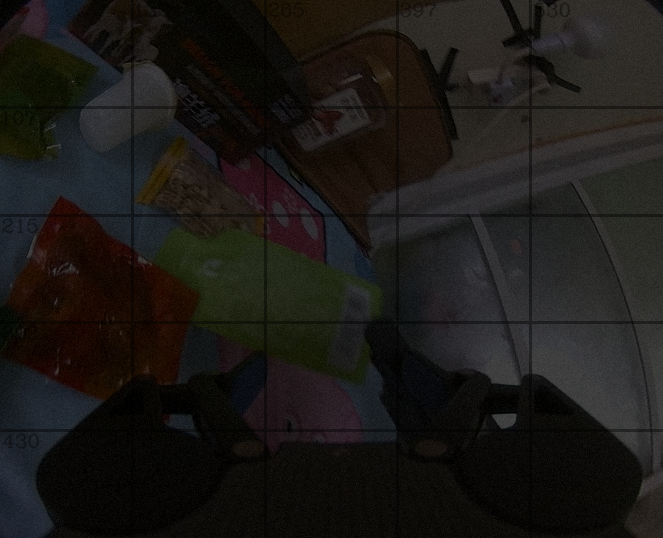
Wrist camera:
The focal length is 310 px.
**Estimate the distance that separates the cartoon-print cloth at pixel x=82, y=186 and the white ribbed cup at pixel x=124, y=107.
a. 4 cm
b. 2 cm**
a

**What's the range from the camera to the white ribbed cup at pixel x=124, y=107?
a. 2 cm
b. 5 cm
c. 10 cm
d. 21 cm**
c

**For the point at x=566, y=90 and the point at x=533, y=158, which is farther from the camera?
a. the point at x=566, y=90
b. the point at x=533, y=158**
b

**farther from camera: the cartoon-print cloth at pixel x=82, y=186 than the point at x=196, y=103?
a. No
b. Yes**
a

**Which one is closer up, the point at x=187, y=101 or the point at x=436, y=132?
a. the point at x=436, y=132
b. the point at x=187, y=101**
b

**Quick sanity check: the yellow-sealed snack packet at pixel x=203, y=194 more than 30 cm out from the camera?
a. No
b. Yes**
a

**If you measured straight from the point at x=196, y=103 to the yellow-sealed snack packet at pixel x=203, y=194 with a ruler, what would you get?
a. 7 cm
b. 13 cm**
a

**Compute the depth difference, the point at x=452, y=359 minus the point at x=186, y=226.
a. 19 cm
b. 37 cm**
b

